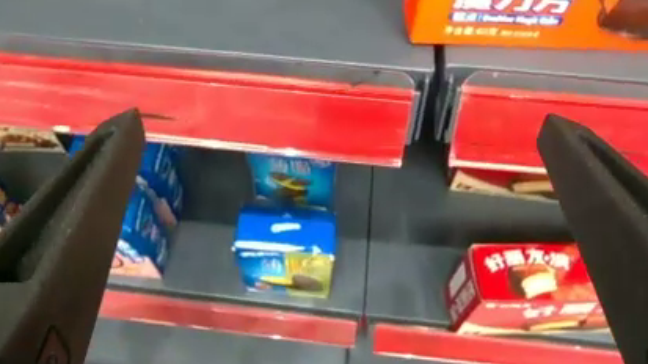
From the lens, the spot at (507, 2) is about 8.4in away.
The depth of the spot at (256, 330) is 24.5in.
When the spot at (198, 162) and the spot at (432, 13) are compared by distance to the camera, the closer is the spot at (432, 13).
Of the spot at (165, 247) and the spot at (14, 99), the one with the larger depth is the spot at (165, 247).
